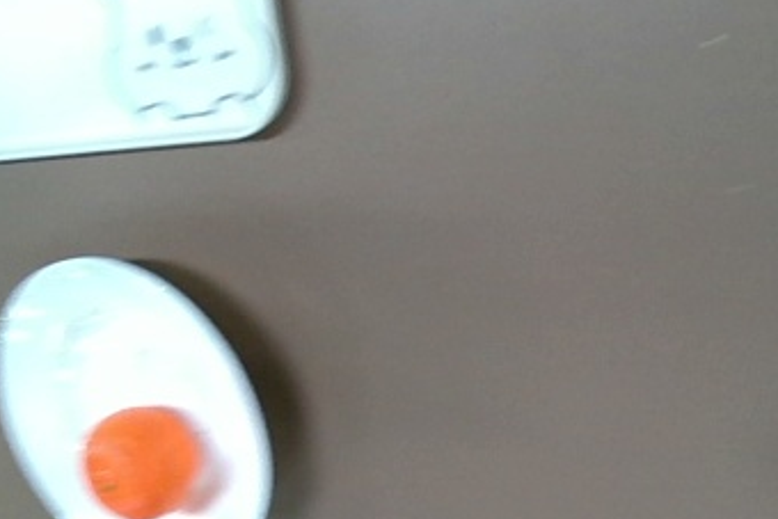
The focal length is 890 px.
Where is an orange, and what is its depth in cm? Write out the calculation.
Position in the image: (145, 449)
Edges: (85, 464), (204, 464)
Apparent size = 204 - 85 = 119 px
Physical size ≈ 7.4 cm
Depth = focal length · physical size / apparent size = 890 · 7.4 / 119 = 55.3 cm
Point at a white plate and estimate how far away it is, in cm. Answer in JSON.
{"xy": [99, 339], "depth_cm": 59.5}
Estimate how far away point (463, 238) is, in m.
0.456
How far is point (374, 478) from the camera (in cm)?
53.6
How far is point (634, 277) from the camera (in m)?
0.422
